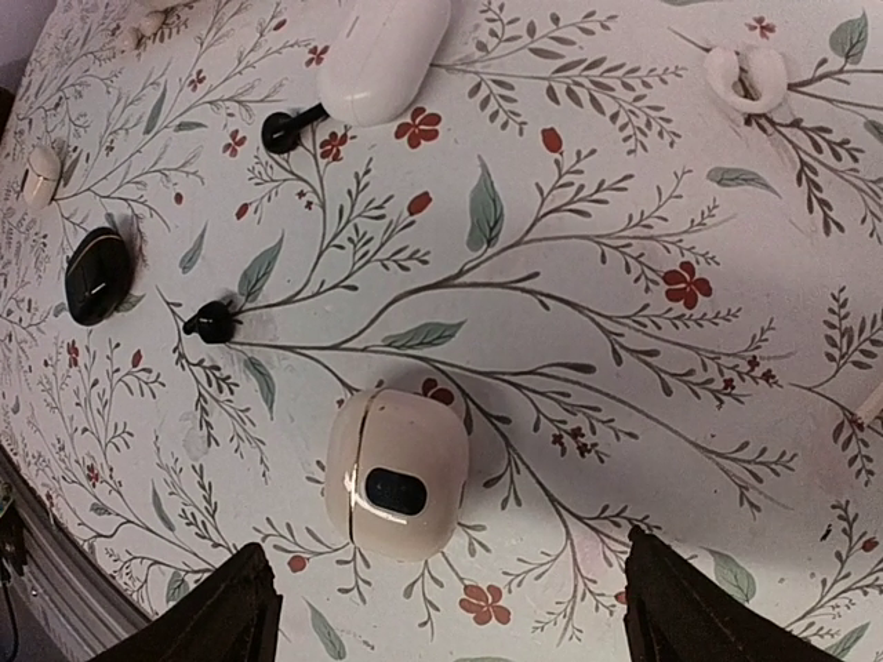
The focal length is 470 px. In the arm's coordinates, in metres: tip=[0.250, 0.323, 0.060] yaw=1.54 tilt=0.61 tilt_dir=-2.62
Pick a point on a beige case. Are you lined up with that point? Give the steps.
Beige case: at (403, 433)
Where the gripper would land if it went straight down: (504, 503)
Error right in the image ~ -0.024 m
Error up in the image ~ 0.025 m
Image right, in the arm's axes = (cos(yaw), sin(yaw)) = (cos(1.54), sin(1.54)) = (0.031, 1.000)
Image up, in the arm's axes = (-sin(yaw), cos(yaw)) = (-1.000, 0.031)
Move = error right * image right + error up * image up = -0.024 * (0.031, 1.000) + 0.025 * (-1.000, 0.031) = (-0.026, -0.023) m
Target = tip + move = (0.250, 0.323) + (-0.026, -0.023) = (0.224, 0.300) m
Length of the move = sqrt((-0.026)**2 + (-0.023)**2) = 0.035 m
Lined up (within 0.02 m)? 0.035 >= 0.02, so no
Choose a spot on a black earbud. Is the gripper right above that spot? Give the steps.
Black earbud: at (215, 323)
Where the gripper would land if it went straight down: (504, 503)
Error right in the image ~ -0.112 m
Error up in the image ~ 0.062 m
Image right, in the arm's axes = (cos(yaw), sin(yaw)) = (cos(1.54), sin(1.54)) = (0.031, 1.000)
Image up, in the arm's axes = (-sin(yaw), cos(yaw)) = (-1.000, 0.031)
Move = error right * image right + error up * image up = -0.112 * (0.031, 1.000) + 0.062 * (-1.000, 0.031) = (-0.065, -0.110) m
Target = tip + move = (0.250, 0.323) + (-0.065, -0.110) = (0.185, 0.213) m
Length of the move = sqrt((-0.065)**2 + (-0.110)**2) = 0.128 m
Lined up (within 0.02 m)? 0.128 >= 0.02, so no
